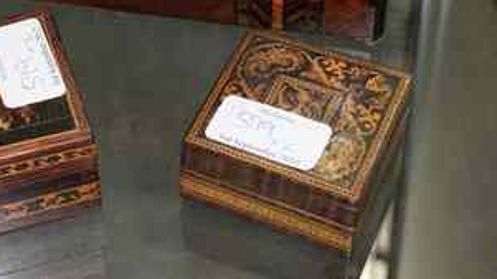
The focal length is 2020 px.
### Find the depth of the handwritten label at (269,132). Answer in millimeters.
746 mm.

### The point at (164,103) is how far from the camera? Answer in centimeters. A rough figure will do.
82 cm.

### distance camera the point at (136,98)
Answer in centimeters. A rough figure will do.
83 cm.

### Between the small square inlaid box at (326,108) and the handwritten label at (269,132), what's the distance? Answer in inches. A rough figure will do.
1 in.

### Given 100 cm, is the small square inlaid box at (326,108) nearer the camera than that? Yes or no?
Yes.

